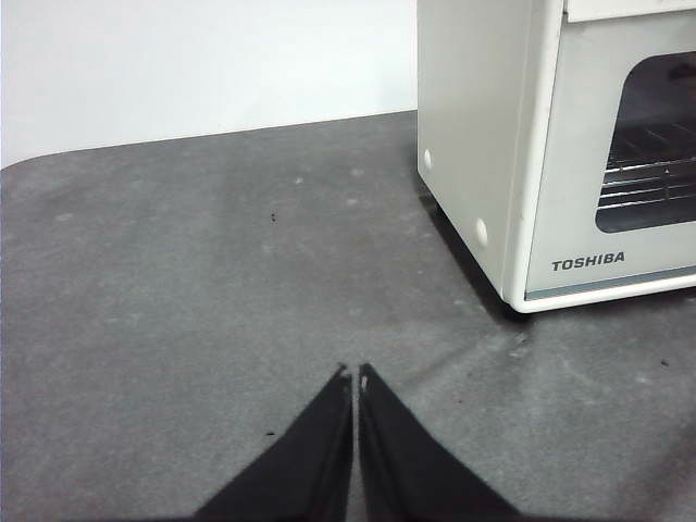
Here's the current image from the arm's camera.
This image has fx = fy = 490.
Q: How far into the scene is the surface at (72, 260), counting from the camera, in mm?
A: 425
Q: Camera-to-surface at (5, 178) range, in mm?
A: 612
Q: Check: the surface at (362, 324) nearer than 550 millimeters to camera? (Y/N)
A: Y.
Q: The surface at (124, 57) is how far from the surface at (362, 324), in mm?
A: 510
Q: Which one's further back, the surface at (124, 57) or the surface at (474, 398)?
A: surface at (124, 57)
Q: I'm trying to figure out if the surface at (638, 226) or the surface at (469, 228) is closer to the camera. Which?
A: surface at (638, 226)
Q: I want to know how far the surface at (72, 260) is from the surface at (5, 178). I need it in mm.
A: 285
